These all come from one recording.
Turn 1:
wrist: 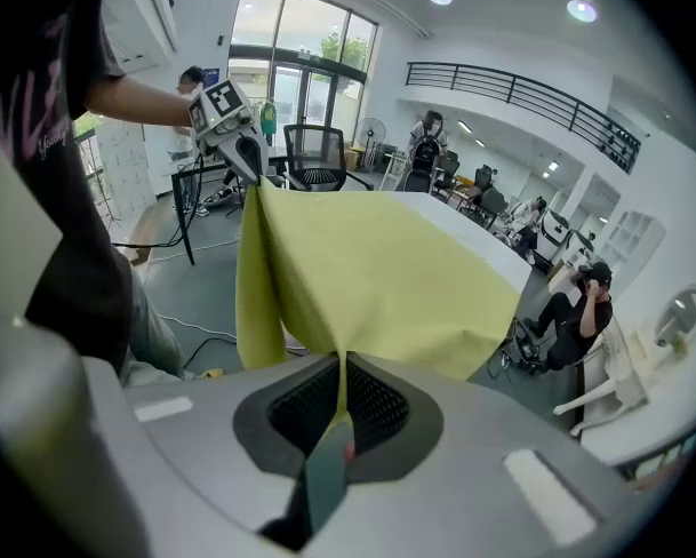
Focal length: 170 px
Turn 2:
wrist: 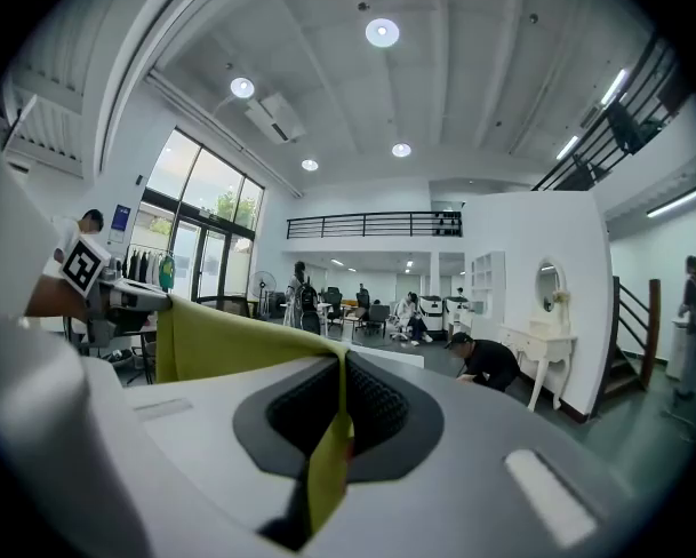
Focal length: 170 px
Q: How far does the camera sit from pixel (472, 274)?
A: Maybe 3.27 metres.
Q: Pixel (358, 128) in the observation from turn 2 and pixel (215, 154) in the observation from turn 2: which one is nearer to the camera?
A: Pixel (215, 154) in the observation from turn 2 is closer.
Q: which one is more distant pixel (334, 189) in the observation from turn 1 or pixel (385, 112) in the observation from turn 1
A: It's pixel (385, 112) in the observation from turn 1.
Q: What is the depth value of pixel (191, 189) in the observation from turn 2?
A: Close to 3.10 metres.
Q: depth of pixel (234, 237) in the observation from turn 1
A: I'd say 1.47 metres.
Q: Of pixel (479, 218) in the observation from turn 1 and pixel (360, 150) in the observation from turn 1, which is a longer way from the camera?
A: Pixel (360, 150) in the observation from turn 1 is deeper.
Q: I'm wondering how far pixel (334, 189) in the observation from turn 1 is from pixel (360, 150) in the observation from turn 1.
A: Somewhere around 4.04 metres.
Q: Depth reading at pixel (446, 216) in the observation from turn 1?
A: Roughly 0.71 metres from the viewpoint.
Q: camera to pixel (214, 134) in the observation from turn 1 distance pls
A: Looks like 0.19 metres.
